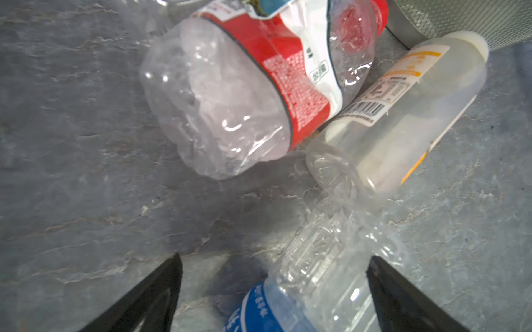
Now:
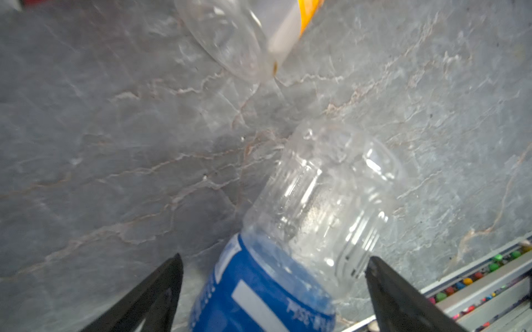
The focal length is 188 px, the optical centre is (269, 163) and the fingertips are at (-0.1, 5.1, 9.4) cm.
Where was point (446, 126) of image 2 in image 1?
[478, 251]
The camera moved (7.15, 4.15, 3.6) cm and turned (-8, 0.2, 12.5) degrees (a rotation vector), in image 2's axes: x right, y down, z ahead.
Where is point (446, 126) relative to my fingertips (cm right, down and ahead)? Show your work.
Match in image 1: (478, 251)
Lens distortion: small, but non-square pixels can throw off triangulation
Depth ≈ 17.4 cm
Right of the camera ≈ 16.5 cm
Down from the camera ≈ -3.2 cm
From the fingertips = (right, down, depth) - fingertips = (16.5, -3.2, 17.4) - (-0.1, 5.1, 9.4) = (16.6, -8.3, 8.0) cm
Between the fingers? no
